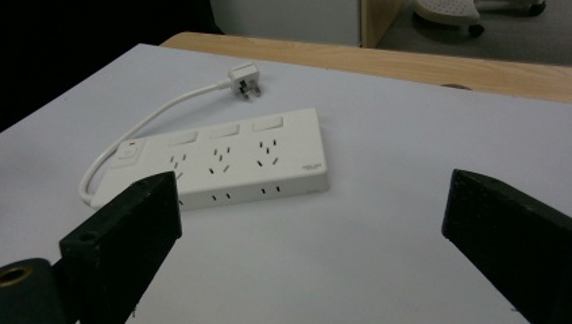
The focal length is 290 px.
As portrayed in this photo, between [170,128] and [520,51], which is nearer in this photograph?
[170,128]

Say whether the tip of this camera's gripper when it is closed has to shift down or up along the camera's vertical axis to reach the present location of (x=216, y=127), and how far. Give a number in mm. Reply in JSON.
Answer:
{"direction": "up", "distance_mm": 41}

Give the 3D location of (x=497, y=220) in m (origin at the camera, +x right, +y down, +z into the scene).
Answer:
(0.055, 0.015, 0.075)

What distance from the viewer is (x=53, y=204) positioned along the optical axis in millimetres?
305

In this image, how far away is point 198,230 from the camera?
0.814ft

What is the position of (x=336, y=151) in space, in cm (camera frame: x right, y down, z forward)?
(4.8, -0.9, 27.9)

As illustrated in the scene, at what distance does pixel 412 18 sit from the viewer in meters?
1.683

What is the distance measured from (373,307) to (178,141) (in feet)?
0.745

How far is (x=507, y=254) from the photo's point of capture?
0.073 m

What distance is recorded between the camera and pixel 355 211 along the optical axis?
0.231 metres

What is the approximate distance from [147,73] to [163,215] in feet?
1.526

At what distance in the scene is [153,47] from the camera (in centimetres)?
54.5

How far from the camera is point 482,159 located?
241 millimetres

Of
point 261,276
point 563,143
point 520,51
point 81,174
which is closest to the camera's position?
point 261,276

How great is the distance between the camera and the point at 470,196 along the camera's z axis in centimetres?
8.4

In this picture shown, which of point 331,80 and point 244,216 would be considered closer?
point 244,216

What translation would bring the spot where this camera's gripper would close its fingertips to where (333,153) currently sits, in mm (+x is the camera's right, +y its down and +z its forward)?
(37, -15, 166)

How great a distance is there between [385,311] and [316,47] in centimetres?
39.4

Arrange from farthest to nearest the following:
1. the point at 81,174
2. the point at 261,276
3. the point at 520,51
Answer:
the point at 520,51 → the point at 81,174 → the point at 261,276

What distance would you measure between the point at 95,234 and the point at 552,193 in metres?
0.277

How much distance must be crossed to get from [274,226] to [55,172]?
28.5 centimetres

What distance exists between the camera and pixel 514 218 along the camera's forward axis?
70 millimetres

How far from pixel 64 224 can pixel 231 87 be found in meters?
0.227

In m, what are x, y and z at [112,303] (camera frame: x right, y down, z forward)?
(-0.037, 0.030, 0.062)

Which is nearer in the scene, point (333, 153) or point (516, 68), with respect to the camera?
point (333, 153)

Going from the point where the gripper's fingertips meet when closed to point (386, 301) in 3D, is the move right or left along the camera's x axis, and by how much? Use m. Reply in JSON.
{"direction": "right", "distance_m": 0.055}

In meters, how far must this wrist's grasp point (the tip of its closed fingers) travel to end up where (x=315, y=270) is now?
0.117
